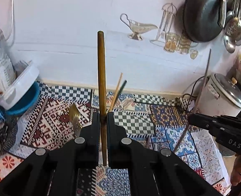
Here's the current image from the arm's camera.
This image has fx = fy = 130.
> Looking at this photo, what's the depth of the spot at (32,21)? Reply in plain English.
About 27.9 centimeters from the camera.
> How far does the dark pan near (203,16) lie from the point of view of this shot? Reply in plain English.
28.1 centimeters.
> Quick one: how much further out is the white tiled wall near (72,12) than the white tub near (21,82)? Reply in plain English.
The white tiled wall near (72,12) is farther by 4.1 centimeters.
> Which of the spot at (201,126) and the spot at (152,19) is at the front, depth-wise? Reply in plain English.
It's the spot at (201,126).
